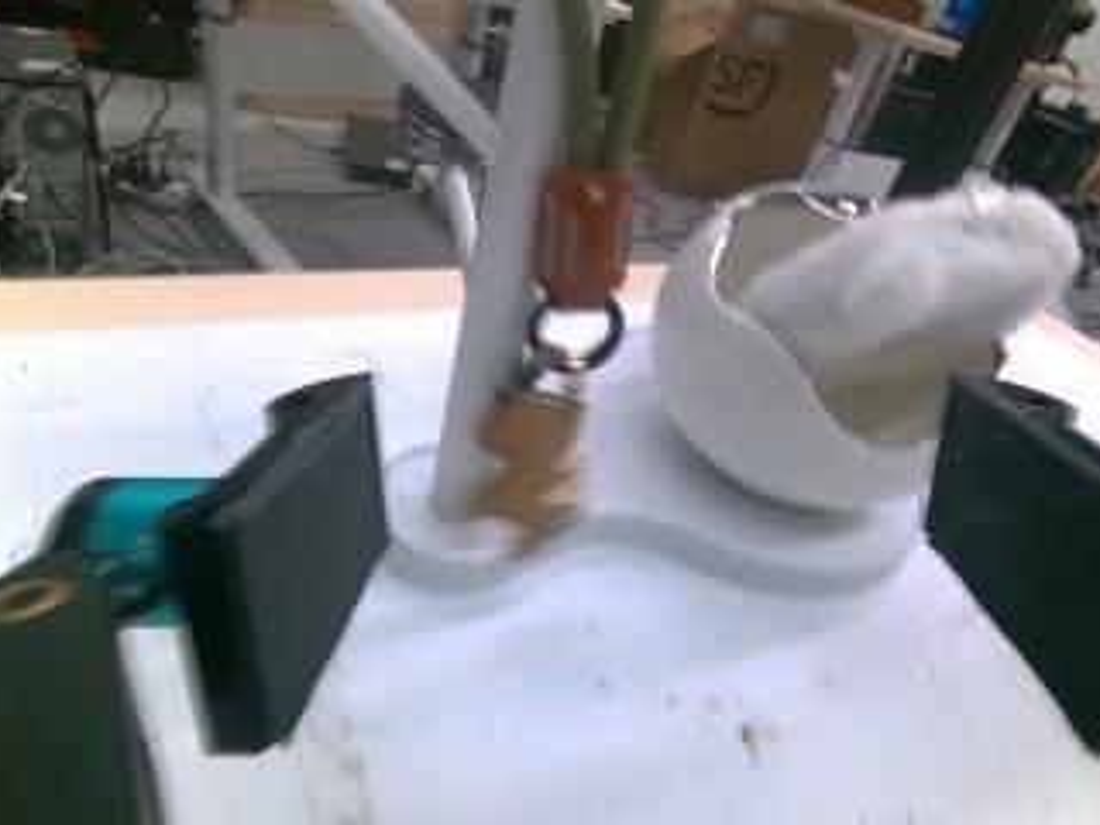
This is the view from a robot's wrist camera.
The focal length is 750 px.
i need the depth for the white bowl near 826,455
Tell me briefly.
Maybe 25.2 cm.
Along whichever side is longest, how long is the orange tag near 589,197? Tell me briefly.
Probably 3.4 cm.
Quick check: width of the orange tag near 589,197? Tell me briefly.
About 2.1 cm across.
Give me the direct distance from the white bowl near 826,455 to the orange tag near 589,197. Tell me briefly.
Around 13.0 cm, point to point.
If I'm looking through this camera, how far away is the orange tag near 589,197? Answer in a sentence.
Its depth is about 17.1 cm.
